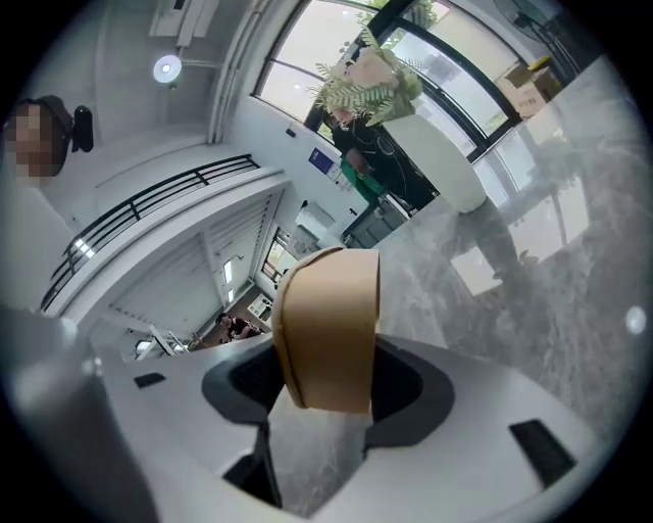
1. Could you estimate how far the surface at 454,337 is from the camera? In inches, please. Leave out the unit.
4
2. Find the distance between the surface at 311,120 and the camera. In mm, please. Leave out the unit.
2247
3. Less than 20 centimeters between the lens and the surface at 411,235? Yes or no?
No
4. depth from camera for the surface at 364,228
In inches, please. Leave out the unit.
94
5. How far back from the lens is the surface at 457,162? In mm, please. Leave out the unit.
168
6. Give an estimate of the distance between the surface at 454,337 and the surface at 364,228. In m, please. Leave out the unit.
2.40
